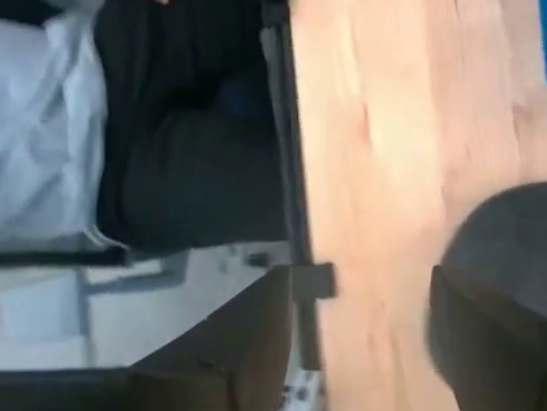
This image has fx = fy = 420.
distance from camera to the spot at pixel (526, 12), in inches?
About 8.0 in.
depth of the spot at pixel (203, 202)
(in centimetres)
About 63.9 cm.
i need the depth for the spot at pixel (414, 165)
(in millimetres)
About 237 mm.
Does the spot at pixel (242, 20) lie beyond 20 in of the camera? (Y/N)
Y.
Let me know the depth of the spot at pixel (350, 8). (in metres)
About 0.265 m.
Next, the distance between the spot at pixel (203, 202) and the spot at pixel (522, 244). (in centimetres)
About 49.7 cm.
